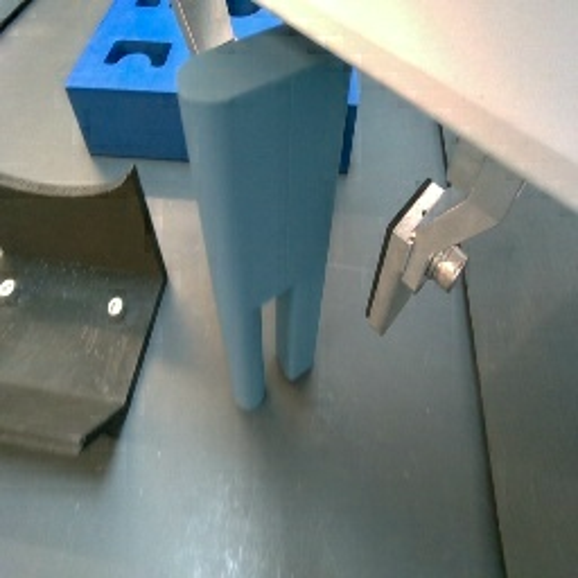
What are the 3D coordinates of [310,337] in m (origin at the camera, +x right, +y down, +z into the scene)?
(0.016, 0.020, 0.198)

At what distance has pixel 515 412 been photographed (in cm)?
19.1

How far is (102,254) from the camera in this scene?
0.773ft

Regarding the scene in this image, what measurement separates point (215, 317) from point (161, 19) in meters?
0.23

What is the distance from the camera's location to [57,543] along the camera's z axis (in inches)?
6.94

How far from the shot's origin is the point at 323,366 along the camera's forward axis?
0.22 m

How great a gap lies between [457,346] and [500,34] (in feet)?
0.63

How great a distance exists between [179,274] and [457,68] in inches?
8.55

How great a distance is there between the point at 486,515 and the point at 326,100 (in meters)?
0.18

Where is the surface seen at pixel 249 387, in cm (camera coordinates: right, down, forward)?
(-1.8, 4.0, 19.0)

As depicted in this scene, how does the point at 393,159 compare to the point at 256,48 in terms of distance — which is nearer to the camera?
the point at 256,48

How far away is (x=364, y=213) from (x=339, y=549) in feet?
0.60

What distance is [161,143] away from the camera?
299 mm

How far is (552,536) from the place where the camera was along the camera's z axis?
0.529 ft

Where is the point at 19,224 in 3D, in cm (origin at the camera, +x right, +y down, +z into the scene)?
(-17.2, -3.2, 22.8)

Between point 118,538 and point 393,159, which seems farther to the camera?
point 393,159

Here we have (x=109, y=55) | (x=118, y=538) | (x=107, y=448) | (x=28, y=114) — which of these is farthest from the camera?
(x=28, y=114)

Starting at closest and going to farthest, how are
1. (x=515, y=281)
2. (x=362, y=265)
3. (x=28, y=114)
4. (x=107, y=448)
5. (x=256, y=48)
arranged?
(x=256, y=48) < (x=107, y=448) < (x=515, y=281) < (x=362, y=265) < (x=28, y=114)

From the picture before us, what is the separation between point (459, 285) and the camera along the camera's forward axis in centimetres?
25.3

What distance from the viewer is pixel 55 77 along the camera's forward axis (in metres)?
0.37

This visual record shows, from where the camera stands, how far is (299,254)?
147 millimetres

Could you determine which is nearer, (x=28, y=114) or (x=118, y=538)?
(x=118, y=538)

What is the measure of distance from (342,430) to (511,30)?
17.2 centimetres
